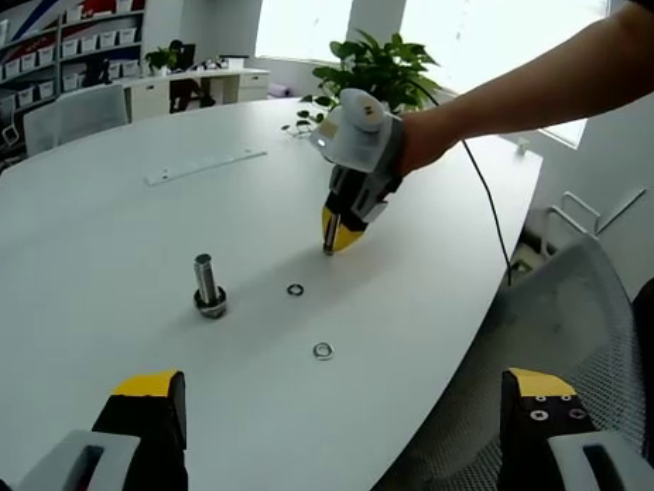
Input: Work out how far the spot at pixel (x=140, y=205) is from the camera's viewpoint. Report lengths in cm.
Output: 43.6 cm
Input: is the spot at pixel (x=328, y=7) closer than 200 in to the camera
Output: Yes
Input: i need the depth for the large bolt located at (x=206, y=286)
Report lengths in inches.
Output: 10.5 in
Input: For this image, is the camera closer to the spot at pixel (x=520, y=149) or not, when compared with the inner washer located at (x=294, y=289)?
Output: No
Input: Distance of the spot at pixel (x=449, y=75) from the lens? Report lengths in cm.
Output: 222.0 cm
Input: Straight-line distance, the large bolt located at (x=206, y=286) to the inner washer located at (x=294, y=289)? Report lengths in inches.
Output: 4.1 in
